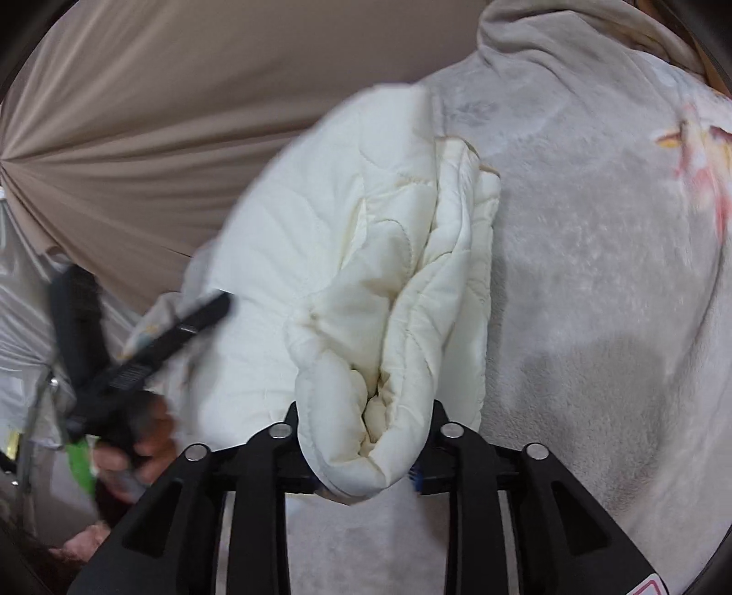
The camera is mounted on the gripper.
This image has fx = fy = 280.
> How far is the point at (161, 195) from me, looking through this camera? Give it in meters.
Roughly 0.52 m from the viewpoint.
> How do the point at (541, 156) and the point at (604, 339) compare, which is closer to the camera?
It's the point at (604, 339).
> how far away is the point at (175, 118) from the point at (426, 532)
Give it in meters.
Best guess: 0.68 m.
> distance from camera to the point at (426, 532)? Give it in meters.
0.11 m or so.
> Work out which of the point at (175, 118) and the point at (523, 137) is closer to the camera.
The point at (523, 137) is in front.
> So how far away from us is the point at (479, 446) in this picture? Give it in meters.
About 0.07 m.
